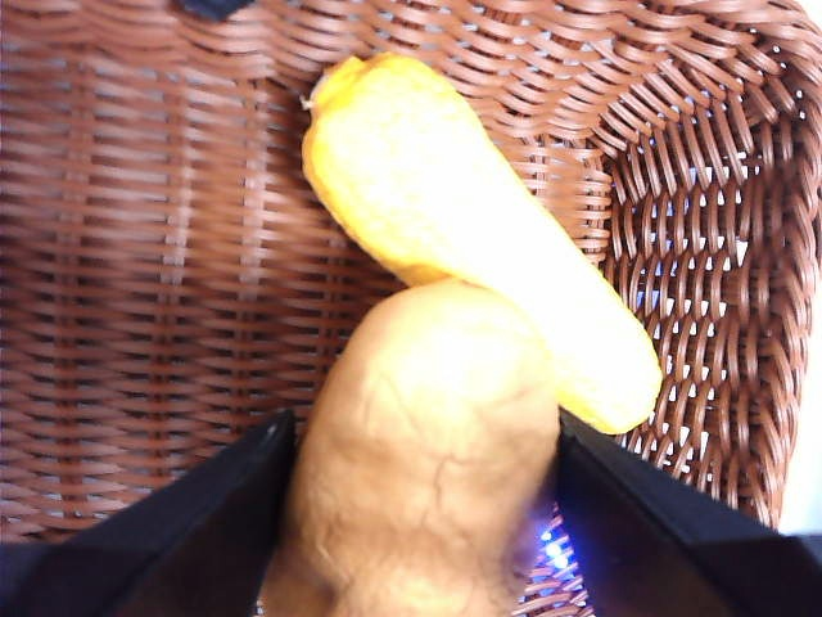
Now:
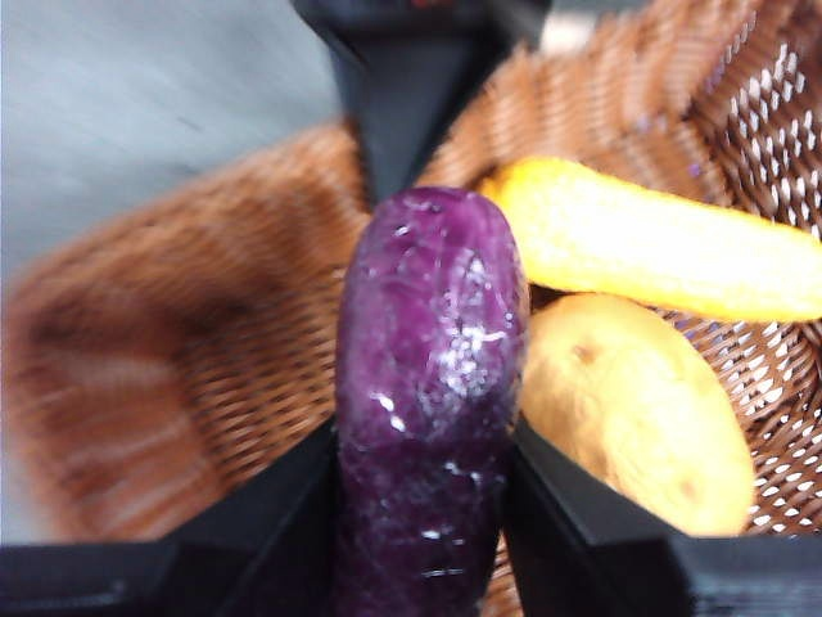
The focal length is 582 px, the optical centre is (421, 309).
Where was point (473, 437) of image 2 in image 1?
moved
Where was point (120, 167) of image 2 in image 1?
out of view
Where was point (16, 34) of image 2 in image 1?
out of view
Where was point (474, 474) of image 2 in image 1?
moved
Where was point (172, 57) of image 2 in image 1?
out of view
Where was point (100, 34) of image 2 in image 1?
out of view
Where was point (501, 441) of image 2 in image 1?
on the gripper
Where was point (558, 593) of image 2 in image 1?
on the gripper
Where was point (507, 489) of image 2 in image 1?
on the gripper
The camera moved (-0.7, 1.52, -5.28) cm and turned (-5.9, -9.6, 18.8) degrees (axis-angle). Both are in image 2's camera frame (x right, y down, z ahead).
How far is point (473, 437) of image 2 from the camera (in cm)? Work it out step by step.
Match in image 1: it moved, so can't triangulate
Estimated depth ~ 9.6 cm
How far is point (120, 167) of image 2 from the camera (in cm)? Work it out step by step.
Match in image 1: out of view, so can't triangulate
Estimated depth ~ 27.6 cm
